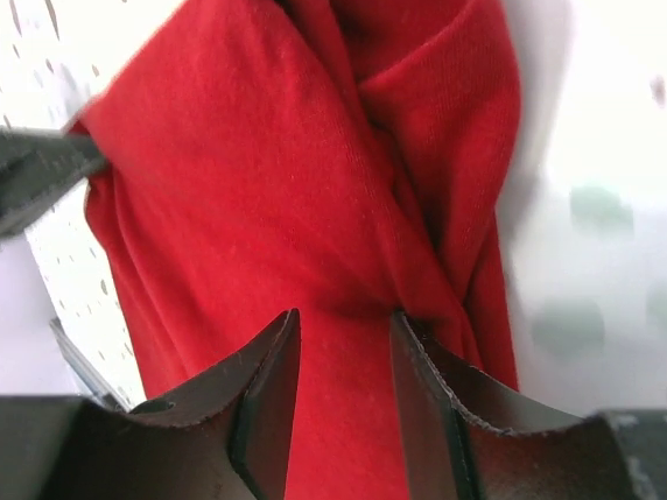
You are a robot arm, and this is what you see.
Compute the depth of the point at (590, 146) in camera coordinates. Roughly is fine. Reply in plain English.
Approximately 98 millimetres.
Compute the depth of the point at (603, 220) in camera coordinates. Roughly is fine. Reply in plain English.
Approximately 101 millimetres.
Compute the depth of the point at (588, 26) in camera coordinates. Roughly is fine. Reply in plain English.
Approximately 91 millimetres.
